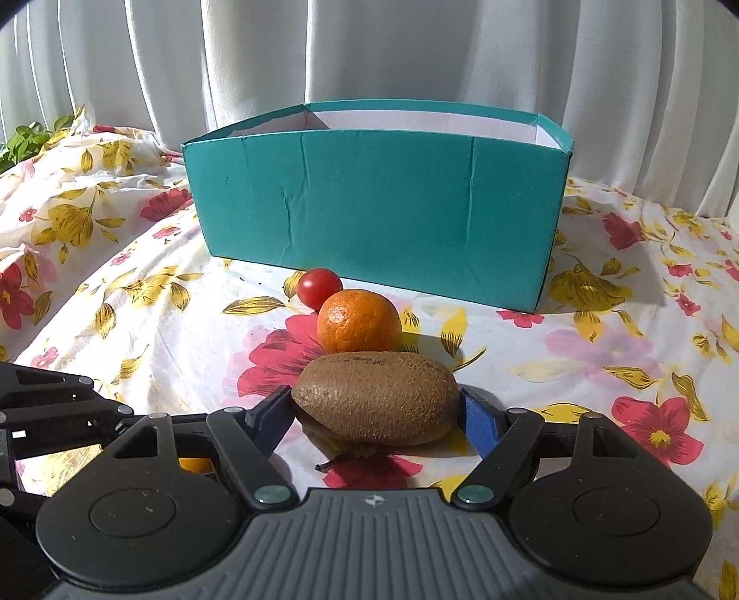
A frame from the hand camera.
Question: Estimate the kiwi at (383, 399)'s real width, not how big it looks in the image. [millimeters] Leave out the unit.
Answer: 35

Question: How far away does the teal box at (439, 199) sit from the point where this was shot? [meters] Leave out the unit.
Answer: 0.182

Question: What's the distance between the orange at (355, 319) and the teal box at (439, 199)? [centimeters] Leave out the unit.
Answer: 8.3

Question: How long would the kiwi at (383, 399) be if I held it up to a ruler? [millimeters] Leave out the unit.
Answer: 61

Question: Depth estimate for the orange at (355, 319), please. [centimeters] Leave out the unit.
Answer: 16.2

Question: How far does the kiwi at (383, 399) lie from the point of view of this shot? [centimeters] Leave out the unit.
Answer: 11.6

